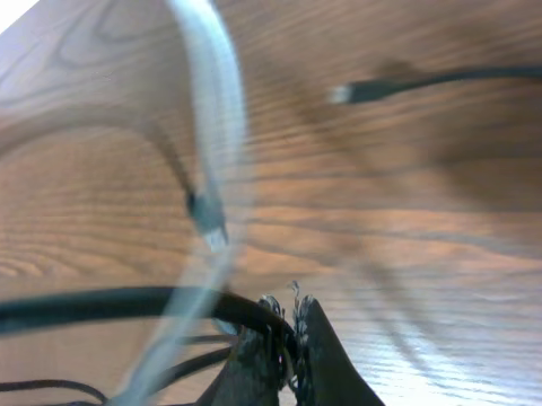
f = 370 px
i need the depth for point [153, 33]
Answer in cm.
Answer:
Approx. 32.8cm.
What's the distance to point [24, 336] from the camera position (cm)?
Answer:
Approx. 41.0cm.
Could you estimate how far point [430, 338] is from the camera (cm)?
Answer:
Approx. 17.7cm.
Does point [182, 346] fall at a range of less than 50cm from the camera?
Answer:
Yes.
How far would I have to move to get from point [24, 336] to point [98, 150] in a straight line (cm)?
Answer:
Approx. 23.2cm.
Point [538, 256] — depth (cm)?
Answer:
Approx. 15.6cm.
